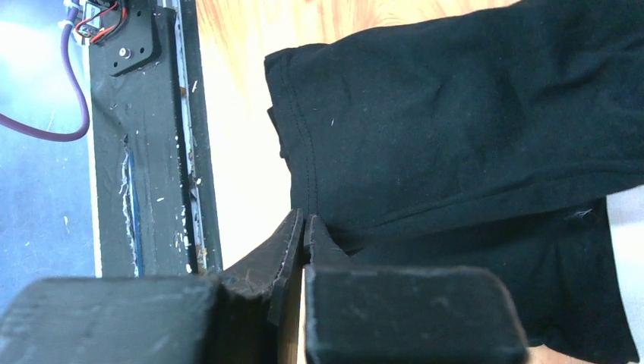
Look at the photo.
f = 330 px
| depth at the point at (590, 221) | 17 cm |
| the point at (261, 137) to the point at (407, 68) dist | 12 cm |
| the point at (163, 73) distance to camera | 32 cm |
| measured depth of the point at (607, 252) | 17 cm |
| the point at (407, 68) camera depth | 20 cm |
| the point at (261, 137) z distance from camera | 26 cm |
